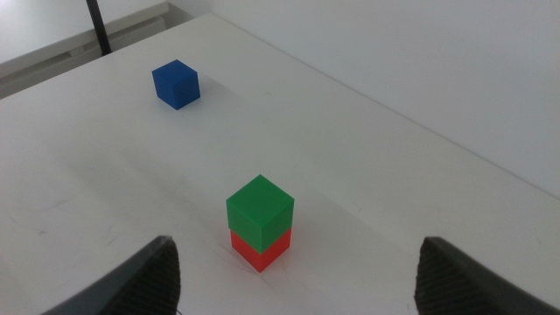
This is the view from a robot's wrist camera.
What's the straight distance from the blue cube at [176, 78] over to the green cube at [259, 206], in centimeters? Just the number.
30.5
